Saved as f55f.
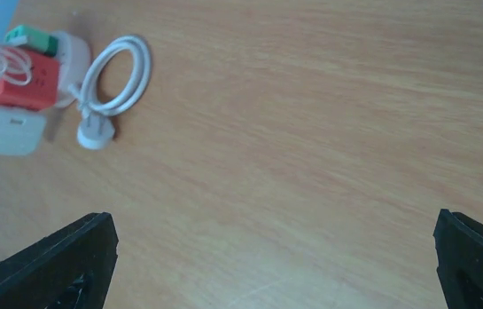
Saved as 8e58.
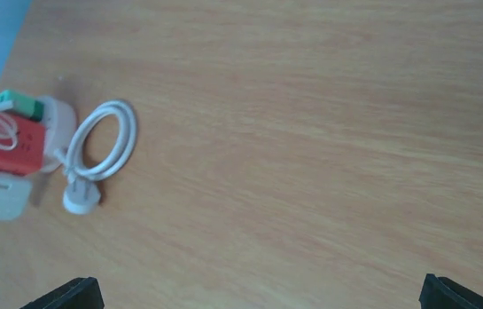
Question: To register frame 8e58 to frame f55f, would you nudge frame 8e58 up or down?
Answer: up

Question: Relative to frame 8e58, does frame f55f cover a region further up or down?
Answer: down

